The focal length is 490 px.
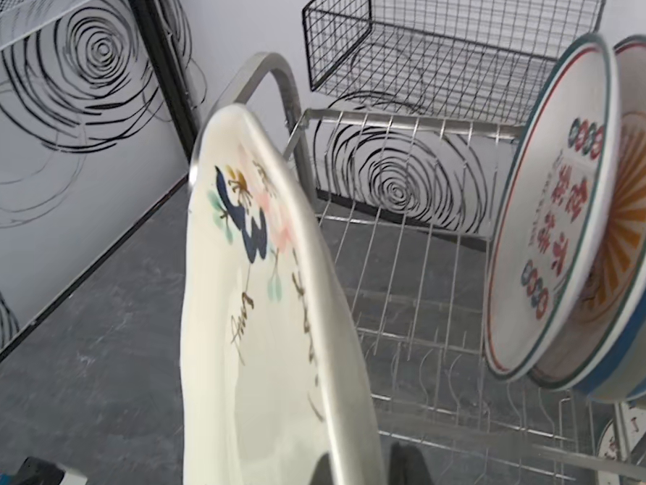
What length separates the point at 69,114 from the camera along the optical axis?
773 mm

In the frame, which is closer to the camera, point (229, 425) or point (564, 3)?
point (229, 425)

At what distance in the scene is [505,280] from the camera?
35.4 cm

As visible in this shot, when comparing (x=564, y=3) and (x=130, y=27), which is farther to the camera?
(x=130, y=27)

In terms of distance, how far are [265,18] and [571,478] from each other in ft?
2.259

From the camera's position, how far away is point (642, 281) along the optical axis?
0.640 ft

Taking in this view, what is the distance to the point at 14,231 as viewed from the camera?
2.491 ft

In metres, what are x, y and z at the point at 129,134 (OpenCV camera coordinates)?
(-0.336, -0.181, 0.874)

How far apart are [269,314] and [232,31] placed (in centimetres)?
71.6

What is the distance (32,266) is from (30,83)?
261 millimetres

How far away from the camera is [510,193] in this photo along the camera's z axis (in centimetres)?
38.3

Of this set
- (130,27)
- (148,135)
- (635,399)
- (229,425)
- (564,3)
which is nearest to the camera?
(229,425)

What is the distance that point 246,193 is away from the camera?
0.548 ft

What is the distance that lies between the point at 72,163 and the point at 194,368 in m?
0.692

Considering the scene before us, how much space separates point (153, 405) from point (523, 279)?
50.7 centimetres

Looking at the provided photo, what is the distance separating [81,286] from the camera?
0.797m

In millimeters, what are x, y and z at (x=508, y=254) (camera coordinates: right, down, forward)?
(145, 8, 368)

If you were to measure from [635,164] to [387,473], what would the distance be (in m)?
0.202

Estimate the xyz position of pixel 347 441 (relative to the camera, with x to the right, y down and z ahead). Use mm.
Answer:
(4, 29, 80)

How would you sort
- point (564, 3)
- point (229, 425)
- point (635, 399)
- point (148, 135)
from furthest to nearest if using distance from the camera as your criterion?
point (148, 135) > point (564, 3) > point (635, 399) > point (229, 425)

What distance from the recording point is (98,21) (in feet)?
2.501

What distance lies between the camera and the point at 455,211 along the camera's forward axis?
2.546 ft

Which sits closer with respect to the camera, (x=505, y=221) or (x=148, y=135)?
(x=505, y=221)
